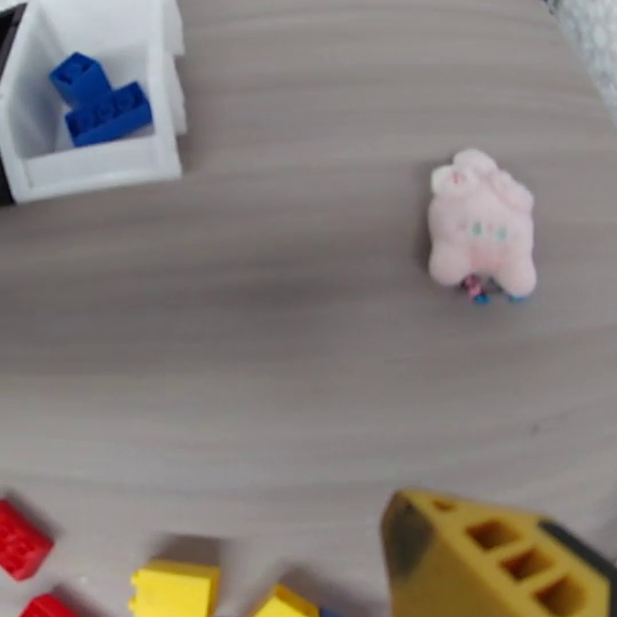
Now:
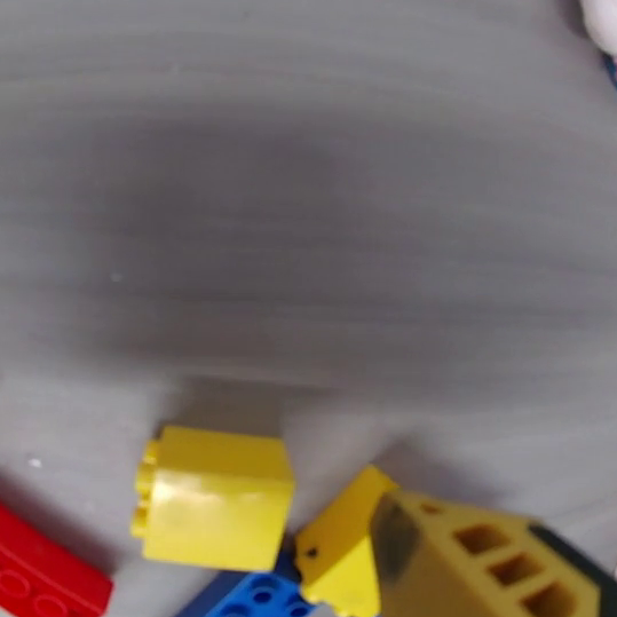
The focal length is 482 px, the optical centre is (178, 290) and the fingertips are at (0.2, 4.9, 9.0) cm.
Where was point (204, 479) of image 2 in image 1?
[164, 576]
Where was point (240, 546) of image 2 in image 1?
[185, 615]
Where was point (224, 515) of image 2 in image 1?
[175, 596]
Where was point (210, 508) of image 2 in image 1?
[167, 592]
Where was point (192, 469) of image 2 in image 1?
[158, 571]
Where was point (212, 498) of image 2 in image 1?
[168, 586]
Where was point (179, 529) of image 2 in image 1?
[152, 604]
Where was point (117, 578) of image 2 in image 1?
out of view
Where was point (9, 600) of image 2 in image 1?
out of view
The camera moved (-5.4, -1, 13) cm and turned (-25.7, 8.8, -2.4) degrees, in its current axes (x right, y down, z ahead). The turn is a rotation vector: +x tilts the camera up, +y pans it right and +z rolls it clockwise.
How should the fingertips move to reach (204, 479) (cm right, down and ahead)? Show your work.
In image 1: (164, 576)
Lens distortion: too large to triangulate
Depth: about 11.8 cm
Right of the camera: about 0.7 cm
Down from the camera: about 4.9 cm
Offset = (right, down, depth) - fingertips = (0.7, 4.9, 11.8) - (0.2, 4.9, 9.0) = (0.5, 0.0, 2.8) cm
Between the fingers? no
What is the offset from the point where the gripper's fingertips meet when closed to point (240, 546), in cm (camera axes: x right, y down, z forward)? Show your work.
In image 1: (185, 615)
Lens distortion: too large to triangulate
Depth: about 11.9 cm
Right of the camera: about 1.8 cm
Down from the camera: about 7.2 cm
Offset = (right, down, depth) - fingertips = (1.8, 7.2, 11.9) - (0.2, 4.9, 9.0) = (1.6, 2.3, 2.9) cm
Between the fingers? no
